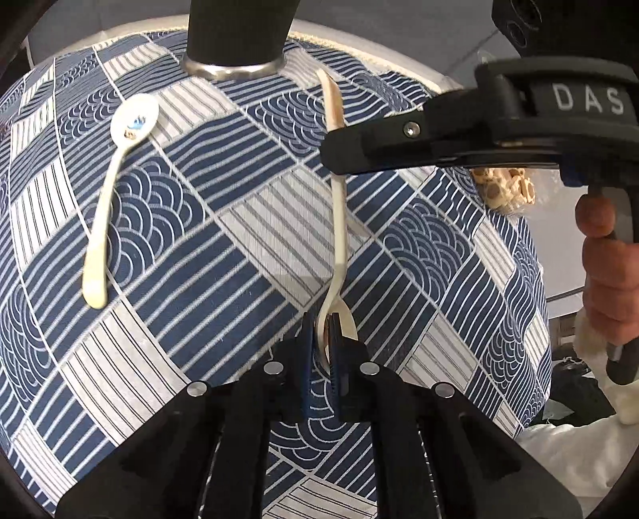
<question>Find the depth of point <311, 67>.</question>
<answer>21.9 centimetres.</answer>
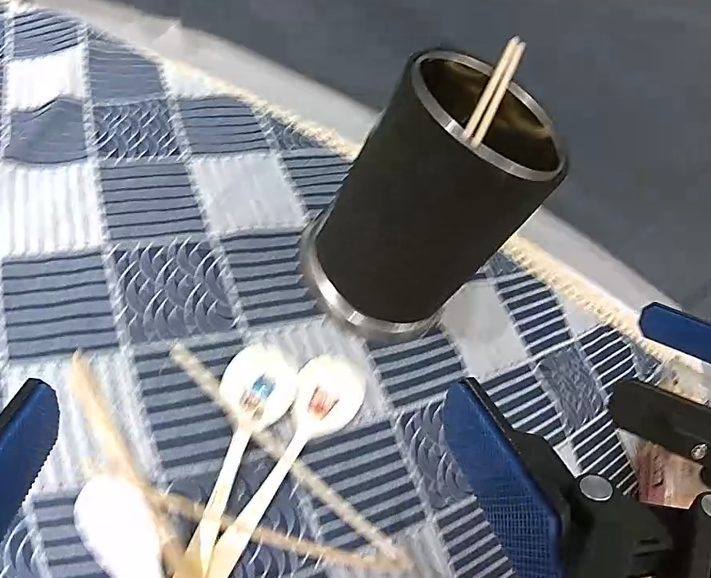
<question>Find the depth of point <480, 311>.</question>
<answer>39.0 centimetres.</answer>
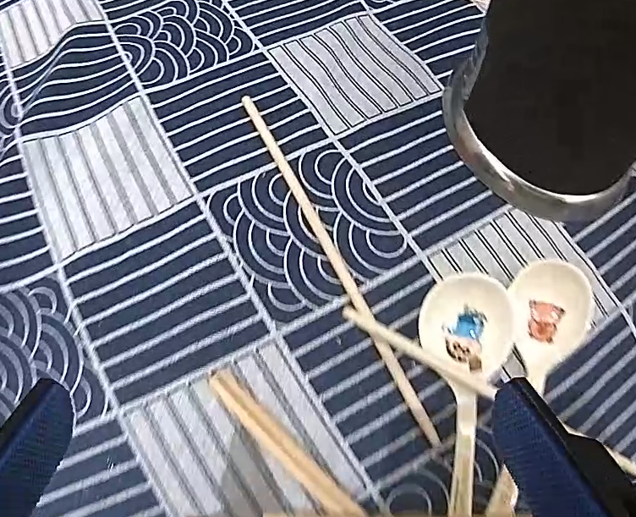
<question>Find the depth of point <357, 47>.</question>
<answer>28.3 centimetres.</answer>
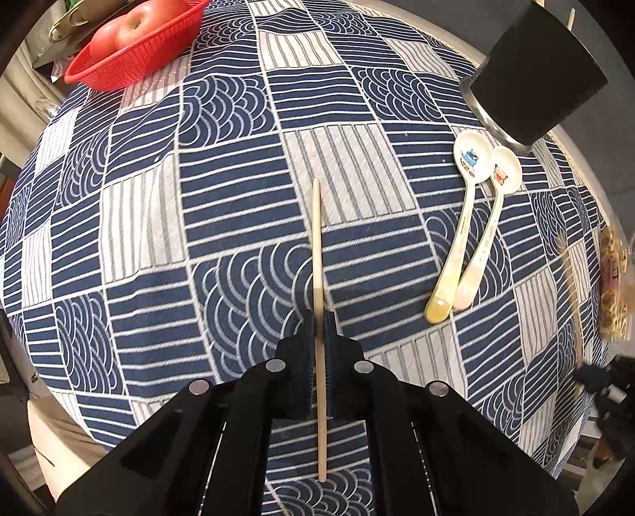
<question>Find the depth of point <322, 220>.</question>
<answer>13.9 centimetres.</answer>
